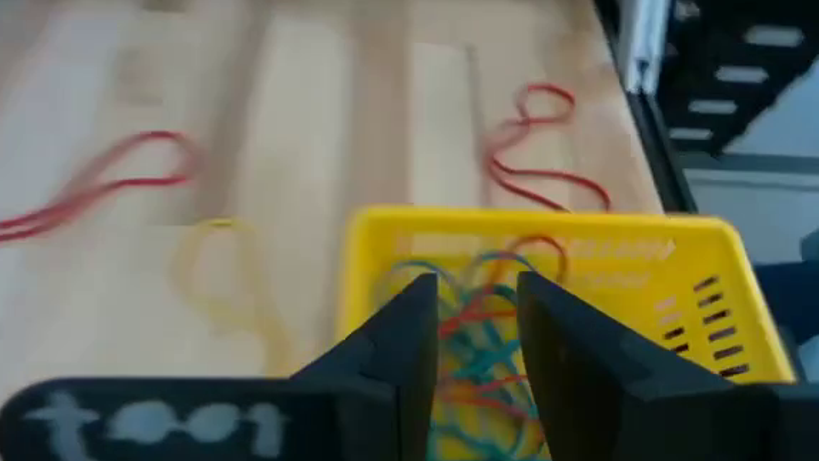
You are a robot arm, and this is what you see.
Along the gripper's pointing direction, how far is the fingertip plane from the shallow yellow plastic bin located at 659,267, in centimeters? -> Estimated 8.2 cm.
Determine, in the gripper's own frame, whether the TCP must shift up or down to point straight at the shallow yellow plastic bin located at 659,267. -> Move down.
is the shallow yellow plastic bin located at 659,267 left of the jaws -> nope
